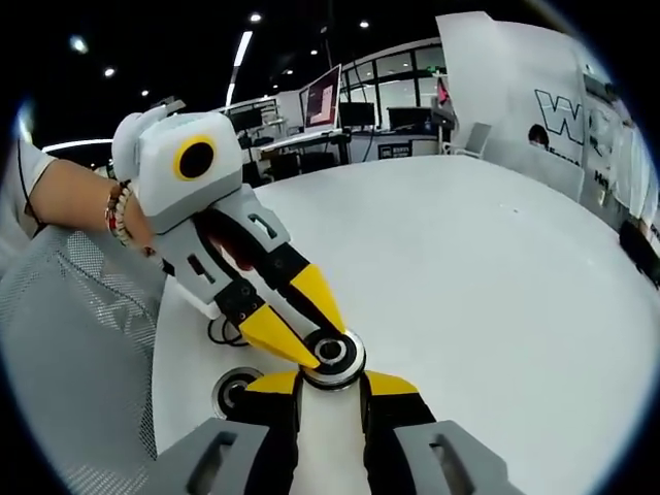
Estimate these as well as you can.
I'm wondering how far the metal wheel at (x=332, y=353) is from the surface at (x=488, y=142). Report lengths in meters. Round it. Around 2.15 meters, point to point.
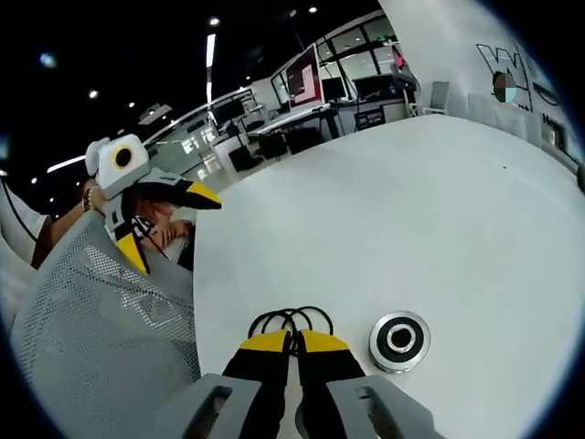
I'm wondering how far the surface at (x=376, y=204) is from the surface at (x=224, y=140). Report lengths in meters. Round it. Around 3.40 meters, point to point.
